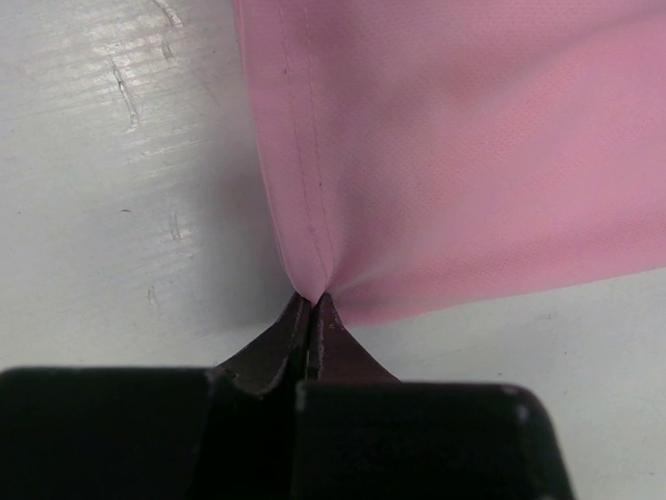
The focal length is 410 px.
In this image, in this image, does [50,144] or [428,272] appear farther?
[428,272]

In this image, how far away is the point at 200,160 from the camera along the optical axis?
12.4 centimetres

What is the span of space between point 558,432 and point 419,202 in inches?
6.70

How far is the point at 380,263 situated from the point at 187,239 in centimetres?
6.8

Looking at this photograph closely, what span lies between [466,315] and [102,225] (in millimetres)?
142

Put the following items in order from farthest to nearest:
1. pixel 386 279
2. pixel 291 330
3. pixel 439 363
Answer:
pixel 439 363, pixel 386 279, pixel 291 330

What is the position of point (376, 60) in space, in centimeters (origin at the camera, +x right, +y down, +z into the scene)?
(1.3, -5.7, 12.0)

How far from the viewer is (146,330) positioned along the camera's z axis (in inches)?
5.72

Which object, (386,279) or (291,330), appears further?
(386,279)

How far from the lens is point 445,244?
15.3cm

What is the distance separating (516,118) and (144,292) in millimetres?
139

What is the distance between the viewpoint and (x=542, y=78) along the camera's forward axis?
0.13 meters

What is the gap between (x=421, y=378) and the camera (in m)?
0.18

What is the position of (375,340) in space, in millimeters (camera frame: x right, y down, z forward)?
(18, 36, 169)

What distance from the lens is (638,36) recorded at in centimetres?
13.0

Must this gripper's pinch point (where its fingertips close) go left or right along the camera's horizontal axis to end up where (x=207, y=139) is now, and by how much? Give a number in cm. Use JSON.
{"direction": "left", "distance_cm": 3.1}

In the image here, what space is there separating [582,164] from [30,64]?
0.18 meters

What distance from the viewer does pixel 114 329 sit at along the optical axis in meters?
0.14

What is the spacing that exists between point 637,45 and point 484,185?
6.4 centimetres

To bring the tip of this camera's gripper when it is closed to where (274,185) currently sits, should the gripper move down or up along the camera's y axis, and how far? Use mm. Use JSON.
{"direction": "up", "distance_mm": 39}

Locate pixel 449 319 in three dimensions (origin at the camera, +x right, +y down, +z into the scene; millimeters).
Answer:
(50, 28, 172)

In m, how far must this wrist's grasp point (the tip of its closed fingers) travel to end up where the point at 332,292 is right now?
0.008

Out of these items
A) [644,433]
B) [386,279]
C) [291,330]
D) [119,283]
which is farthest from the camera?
[644,433]

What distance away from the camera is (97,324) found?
0.14m

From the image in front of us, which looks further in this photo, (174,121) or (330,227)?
(330,227)

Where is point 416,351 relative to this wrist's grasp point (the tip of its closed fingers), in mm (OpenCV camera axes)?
(43, 25, 26)

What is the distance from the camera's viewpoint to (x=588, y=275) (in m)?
0.18
